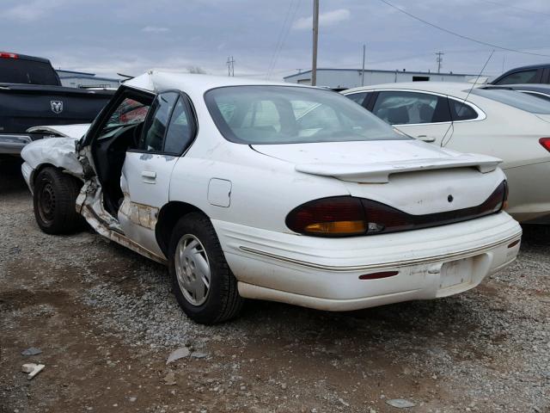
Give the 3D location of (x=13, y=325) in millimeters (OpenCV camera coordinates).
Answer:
(-1653, 752, 3328)

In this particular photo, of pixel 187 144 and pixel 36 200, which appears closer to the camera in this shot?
pixel 187 144

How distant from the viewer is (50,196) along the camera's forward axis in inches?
205

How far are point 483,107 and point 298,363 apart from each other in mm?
3157

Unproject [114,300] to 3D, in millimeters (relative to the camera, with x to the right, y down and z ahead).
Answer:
(-1128, 662, 3709)

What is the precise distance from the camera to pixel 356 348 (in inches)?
119

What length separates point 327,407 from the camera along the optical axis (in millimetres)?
2469

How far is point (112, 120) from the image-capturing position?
469 centimetres

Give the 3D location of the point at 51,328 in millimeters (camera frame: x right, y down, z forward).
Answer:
(-1392, 759, 3289)

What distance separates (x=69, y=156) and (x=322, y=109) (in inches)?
104

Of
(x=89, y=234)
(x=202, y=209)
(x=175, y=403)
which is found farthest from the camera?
(x=89, y=234)

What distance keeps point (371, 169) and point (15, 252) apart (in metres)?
3.68

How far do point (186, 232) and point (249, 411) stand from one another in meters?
1.17

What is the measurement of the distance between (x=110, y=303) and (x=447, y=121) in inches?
134

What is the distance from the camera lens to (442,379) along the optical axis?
2717 millimetres

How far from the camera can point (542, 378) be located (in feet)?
8.93

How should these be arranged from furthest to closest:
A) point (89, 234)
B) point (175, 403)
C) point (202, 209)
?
point (89, 234) > point (202, 209) > point (175, 403)

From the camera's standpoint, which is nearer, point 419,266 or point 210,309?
point 419,266

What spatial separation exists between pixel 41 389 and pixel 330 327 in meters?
1.64

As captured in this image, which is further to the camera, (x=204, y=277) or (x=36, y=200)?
(x=36, y=200)

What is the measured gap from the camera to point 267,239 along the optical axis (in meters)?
2.62

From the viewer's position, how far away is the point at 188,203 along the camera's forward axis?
10.2ft

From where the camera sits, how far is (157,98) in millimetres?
3826
